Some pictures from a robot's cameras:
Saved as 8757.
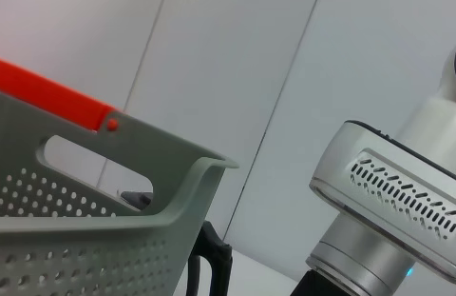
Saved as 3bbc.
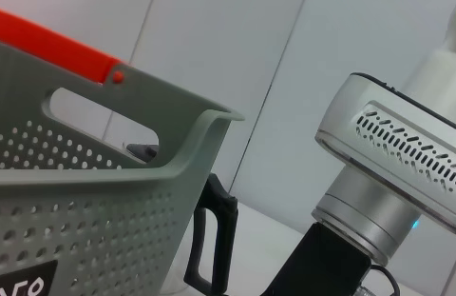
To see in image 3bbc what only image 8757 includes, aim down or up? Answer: up
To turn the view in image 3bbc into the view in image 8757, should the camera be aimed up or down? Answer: up
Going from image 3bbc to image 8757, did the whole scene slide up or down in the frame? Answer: down
